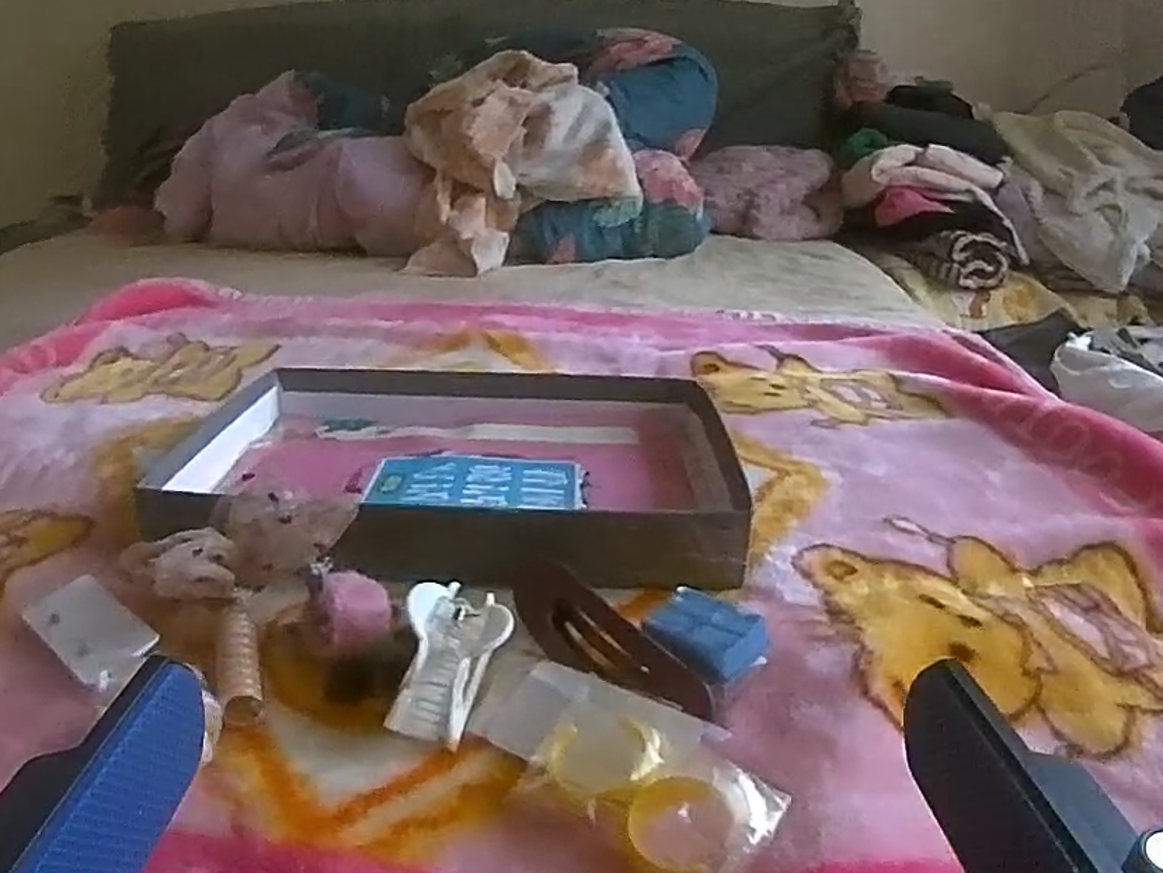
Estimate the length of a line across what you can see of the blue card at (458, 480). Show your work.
True size: about 12.8 cm
Endpoints: (368, 478), (586, 485)
Size in pixels = sqrt((586 - 368)^2 + (485 - 478)^2) = 218 px
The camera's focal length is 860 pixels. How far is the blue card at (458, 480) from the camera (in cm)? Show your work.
Distance = focal length * true size / size in pixels = 860 * 12.8 / 218 = 50.5 cm
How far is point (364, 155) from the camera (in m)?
1.452
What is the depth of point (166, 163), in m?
2.079
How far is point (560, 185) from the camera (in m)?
1.382
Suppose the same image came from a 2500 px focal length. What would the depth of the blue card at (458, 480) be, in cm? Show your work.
Distance = focal length * true size / size in pixels = 2500 * 12.8 / 218 = 146.8 cm
